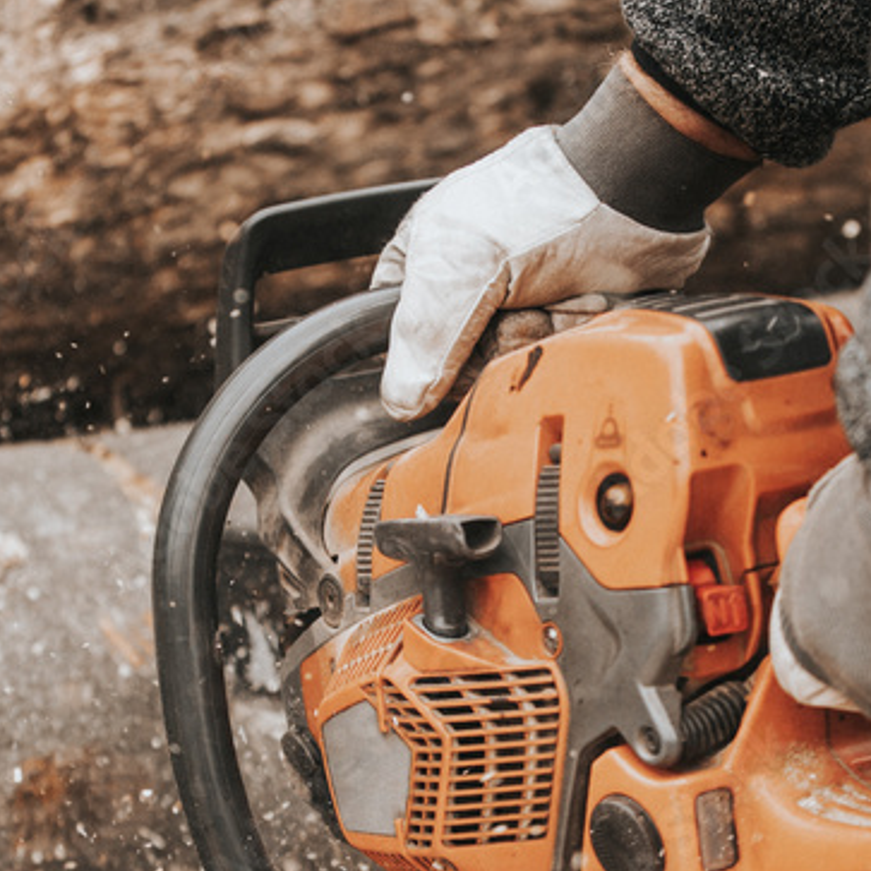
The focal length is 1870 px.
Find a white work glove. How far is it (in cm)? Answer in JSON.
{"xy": [507, 260], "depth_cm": 80.7}
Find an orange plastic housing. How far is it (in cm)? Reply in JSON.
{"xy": [639, 536], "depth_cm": 70.2}
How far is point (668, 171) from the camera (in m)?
0.814
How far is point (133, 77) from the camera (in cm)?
111.4
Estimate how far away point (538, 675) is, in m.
0.756
